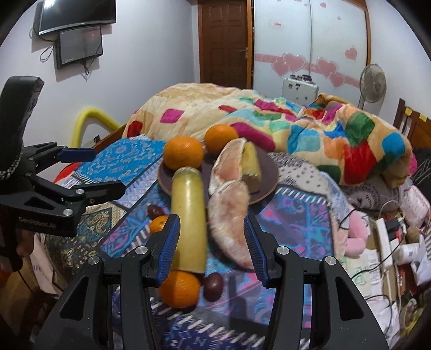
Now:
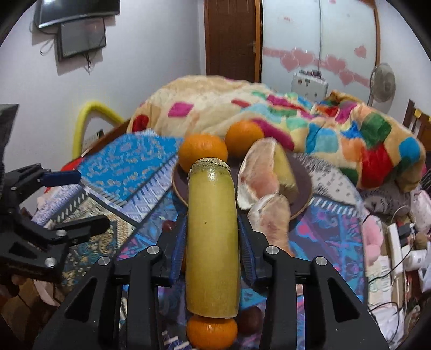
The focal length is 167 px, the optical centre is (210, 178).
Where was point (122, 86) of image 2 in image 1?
[118, 93]
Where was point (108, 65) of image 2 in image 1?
[105, 72]
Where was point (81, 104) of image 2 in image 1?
[79, 110]
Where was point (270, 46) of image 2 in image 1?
[261, 51]
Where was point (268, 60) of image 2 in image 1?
[259, 65]
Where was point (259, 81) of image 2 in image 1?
[250, 87]
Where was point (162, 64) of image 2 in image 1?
[157, 71]
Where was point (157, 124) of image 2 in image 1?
[151, 129]
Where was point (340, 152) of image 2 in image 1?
[321, 151]
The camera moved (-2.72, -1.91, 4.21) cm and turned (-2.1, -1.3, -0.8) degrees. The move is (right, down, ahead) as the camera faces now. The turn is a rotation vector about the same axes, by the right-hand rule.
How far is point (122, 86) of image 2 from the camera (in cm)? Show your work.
Match in image 1: (118, 93)
Lens distortion: too large to triangulate
Depth by eye ≈ 117.4 cm
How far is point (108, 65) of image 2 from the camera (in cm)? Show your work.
Match in image 1: (105, 72)
Lens distortion: too large to triangulate
Depth by eye ≈ 93.6 cm
